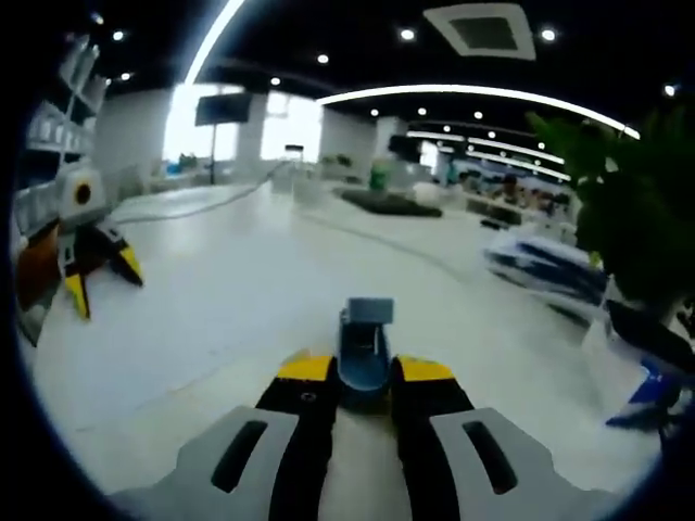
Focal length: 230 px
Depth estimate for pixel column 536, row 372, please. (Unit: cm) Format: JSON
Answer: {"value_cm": 12}
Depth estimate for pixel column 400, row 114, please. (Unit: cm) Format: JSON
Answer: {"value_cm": 498}
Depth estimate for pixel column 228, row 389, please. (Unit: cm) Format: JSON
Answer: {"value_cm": 9}
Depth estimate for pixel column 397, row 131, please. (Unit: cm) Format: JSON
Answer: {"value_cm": 511}
